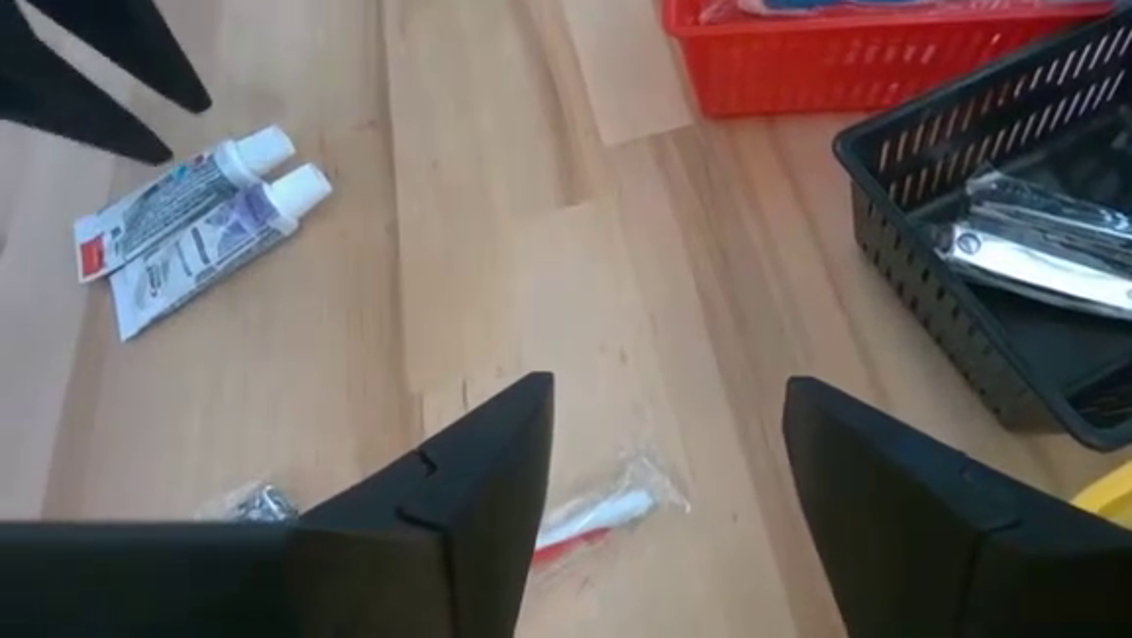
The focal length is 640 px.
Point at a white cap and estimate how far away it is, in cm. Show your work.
Pixel: (299, 189)
Opposite edges: (277, 207), (321, 171)
Apparent size = sqrt((321 - 277)**2 + (207 - 171)**2) = 57 px
Real size ~ 2.3 cm
Distance = focal length * real size / apparent size = 640 * 2.3 / 57 = 25.8 cm
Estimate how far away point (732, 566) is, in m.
0.196
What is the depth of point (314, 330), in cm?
25.1
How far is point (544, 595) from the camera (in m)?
0.198
